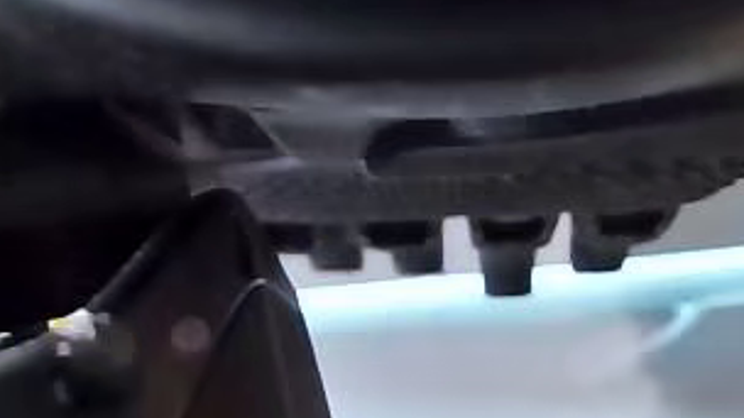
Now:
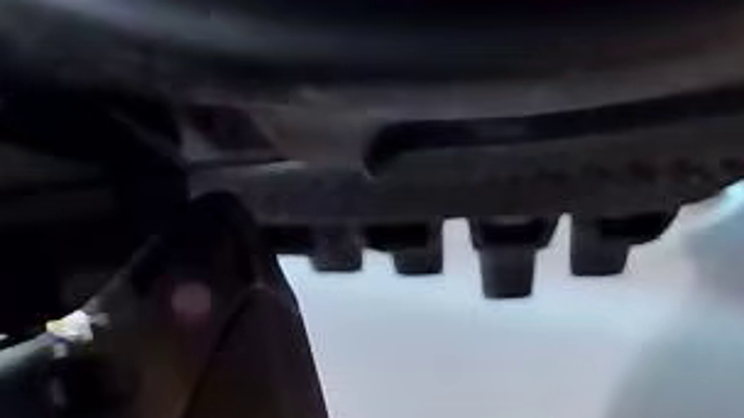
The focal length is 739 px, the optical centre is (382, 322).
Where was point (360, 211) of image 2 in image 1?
on the gripper
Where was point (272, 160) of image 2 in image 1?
on the gripper
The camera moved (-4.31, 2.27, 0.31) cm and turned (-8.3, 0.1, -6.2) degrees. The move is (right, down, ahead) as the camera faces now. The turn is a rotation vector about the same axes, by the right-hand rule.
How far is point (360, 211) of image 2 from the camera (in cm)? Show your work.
Same point in image 1: it moves with the camera, so can't triangulate
Depth ~ 8.8 cm
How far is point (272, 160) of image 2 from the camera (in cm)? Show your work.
Same point in image 1: it moves with the camera, so can't triangulate
Depth ~ 7.8 cm
